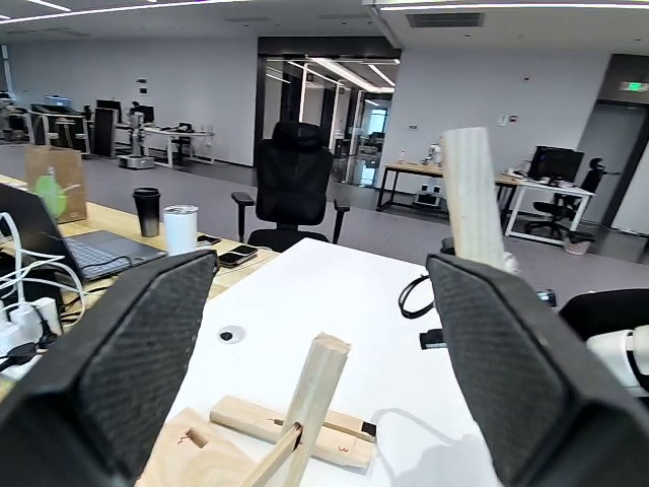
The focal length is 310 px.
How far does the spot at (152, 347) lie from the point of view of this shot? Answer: Looks like 64 millimetres.
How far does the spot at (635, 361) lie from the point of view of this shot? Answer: Looks like 321 millimetres.
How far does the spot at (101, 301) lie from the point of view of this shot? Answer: Looks like 62 millimetres.
